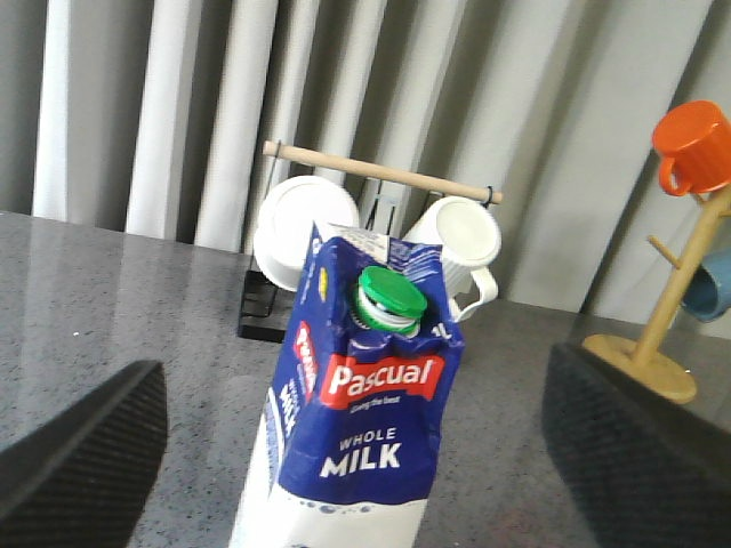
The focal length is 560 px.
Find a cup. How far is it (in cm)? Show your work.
Position in the image: (458, 223)
Edges: (433, 203), (493, 299)
Size in pixels = sqrt((493 - 433)^2 + (299 - 203)^2) = 113 px
True size ≈ 10.1 cm
Distance = focal length * true size / size in pixels = 560 * 10.1 / 113 = 50.1 cm
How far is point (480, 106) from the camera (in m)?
0.695
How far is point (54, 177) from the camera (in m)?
0.653
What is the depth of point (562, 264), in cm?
77.7
